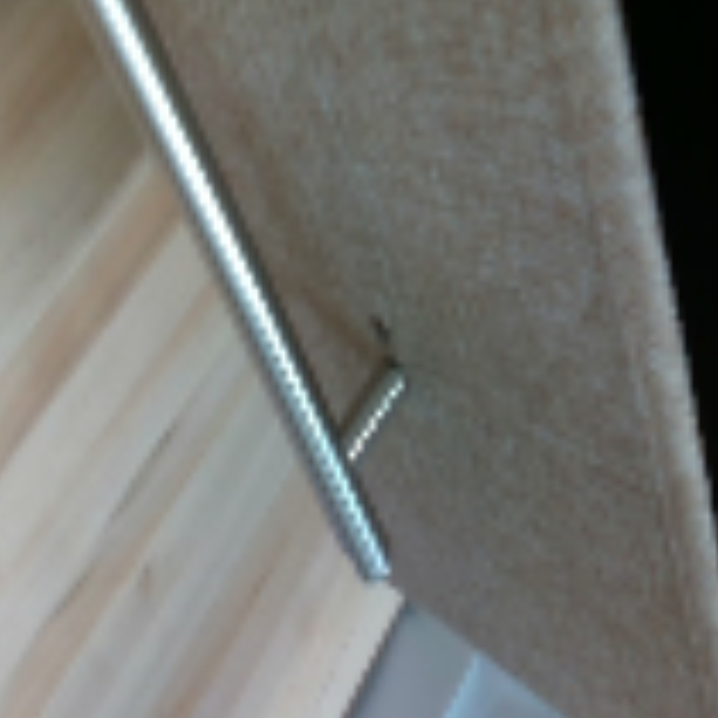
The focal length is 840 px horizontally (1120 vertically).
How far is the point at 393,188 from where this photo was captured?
0.640 feet

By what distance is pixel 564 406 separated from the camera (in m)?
0.19

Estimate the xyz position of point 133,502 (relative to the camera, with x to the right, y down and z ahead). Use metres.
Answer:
(-0.150, 0.072, 0.567)

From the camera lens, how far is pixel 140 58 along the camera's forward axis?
181 mm

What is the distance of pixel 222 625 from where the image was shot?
2.066 feet

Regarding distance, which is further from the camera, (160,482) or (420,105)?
(160,482)

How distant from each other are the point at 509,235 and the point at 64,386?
41.3 cm

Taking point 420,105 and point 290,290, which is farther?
point 290,290

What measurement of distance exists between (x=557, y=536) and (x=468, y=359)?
49 mm

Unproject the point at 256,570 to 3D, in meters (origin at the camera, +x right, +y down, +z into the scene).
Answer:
(-0.079, 0.122, 0.647)

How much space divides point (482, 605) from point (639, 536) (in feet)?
0.38

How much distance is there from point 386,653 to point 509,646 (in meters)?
0.46

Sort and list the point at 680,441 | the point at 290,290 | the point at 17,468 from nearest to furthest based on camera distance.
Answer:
the point at 680,441
the point at 290,290
the point at 17,468

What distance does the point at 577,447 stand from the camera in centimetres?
19.6

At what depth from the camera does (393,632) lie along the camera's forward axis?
29.92 inches

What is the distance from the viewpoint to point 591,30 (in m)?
0.13

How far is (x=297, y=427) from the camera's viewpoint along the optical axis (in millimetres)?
228

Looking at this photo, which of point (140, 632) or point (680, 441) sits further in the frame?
point (140, 632)

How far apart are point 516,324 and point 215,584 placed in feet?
1.56

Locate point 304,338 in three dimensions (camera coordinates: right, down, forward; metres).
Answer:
(-0.019, -0.005, 0.290)

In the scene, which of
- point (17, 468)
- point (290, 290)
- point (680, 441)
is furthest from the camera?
point (17, 468)

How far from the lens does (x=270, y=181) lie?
242mm

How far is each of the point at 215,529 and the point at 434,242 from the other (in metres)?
0.45
